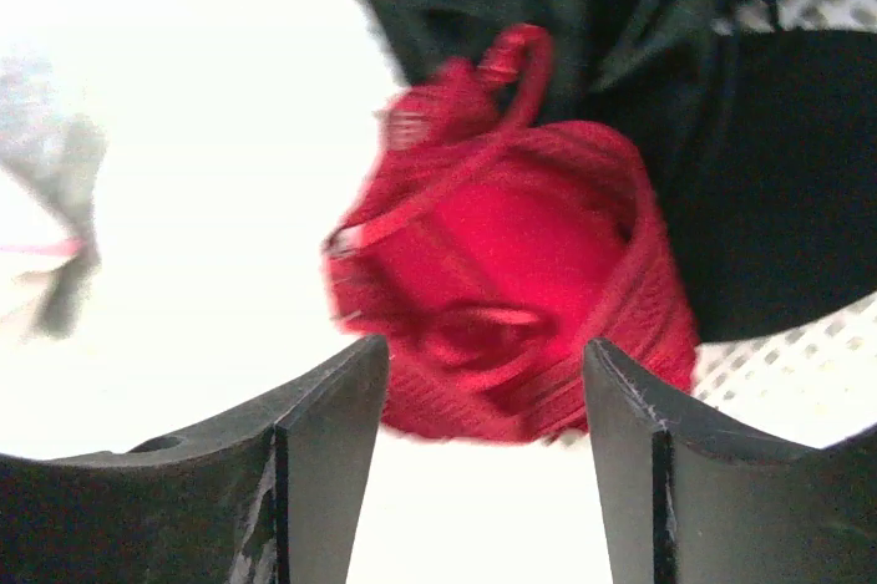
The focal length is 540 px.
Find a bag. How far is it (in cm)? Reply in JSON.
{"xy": [497, 254], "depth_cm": 20.9}
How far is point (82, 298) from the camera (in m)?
0.395
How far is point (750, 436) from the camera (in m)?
0.078
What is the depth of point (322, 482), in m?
0.098
